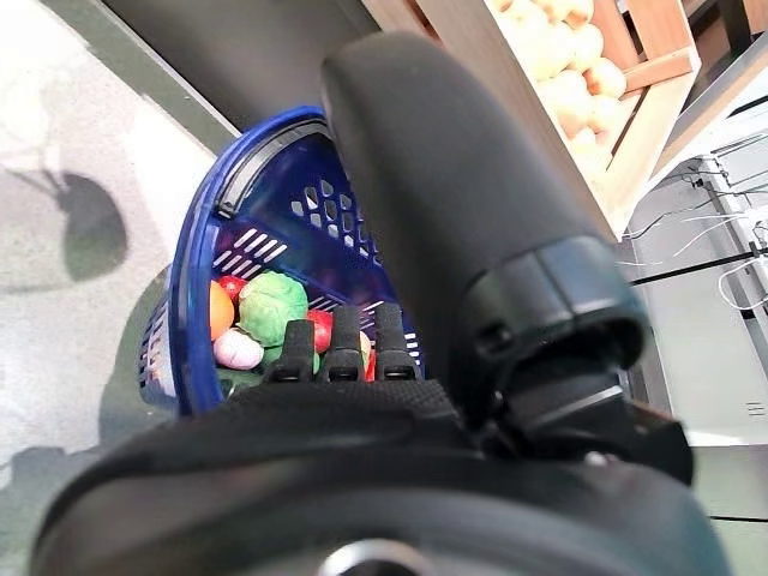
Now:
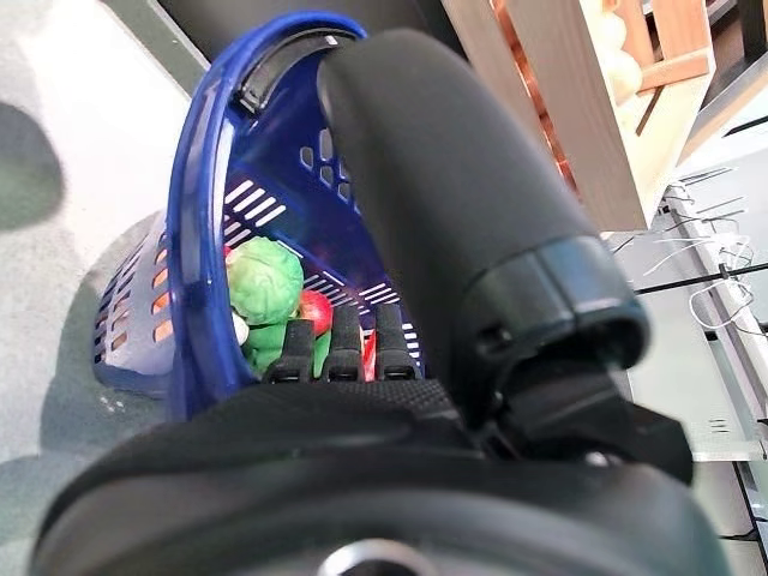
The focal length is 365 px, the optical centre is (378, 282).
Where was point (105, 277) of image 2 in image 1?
[146, 316]
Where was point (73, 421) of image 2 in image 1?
[130, 437]
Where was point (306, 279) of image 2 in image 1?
[311, 302]
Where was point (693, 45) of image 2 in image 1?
[674, 44]
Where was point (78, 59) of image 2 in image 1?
[108, 132]
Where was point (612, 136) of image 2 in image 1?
[571, 163]
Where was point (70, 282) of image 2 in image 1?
[119, 324]
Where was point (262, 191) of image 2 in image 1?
[265, 235]
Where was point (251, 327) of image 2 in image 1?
[265, 348]
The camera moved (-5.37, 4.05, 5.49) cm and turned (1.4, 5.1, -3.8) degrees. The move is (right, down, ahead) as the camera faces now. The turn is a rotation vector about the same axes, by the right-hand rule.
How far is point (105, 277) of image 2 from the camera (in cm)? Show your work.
Match in image 1: (146, 316)
Lens distortion: small
With the camera's turn undone = (146, 316) rotated by (-1.4, -5.1, 3.8) degrees = (95, 310)
Disparity in y = 310 − 277 = 33 px
Pixels from centre = 310 − 282 = 28 px
Depth = (focal length × move down − pixels from centre × move ahead) ÷ disparity = (365 × 4.05 − 28 × 5.49) ÷ 33 = (1478.25 − 153.72) ÷ 33 = 1324.53 ÷ 33 = 40.1 cm
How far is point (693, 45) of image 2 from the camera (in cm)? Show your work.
Match in image 1: (674, 44)
Lens distortion: small
With the camera's turn undone = (674, 44) rotated by (-1.4, -5.1, 3.8) degrees = (633, 89)
Disparity in x = 633 − 693 = -60 px
Pixels from centre = 633 − 378 = 255 px
Depth = (focal length × move right − pixels from centre × move ahead) ÷ disparity = (365 × (-5.37) − 255 × 5.49) ÷ (-60) = (-1960.05 − 1399.95) ÷ (-60) = -3360 ÷ (-60) = 56.0 cm
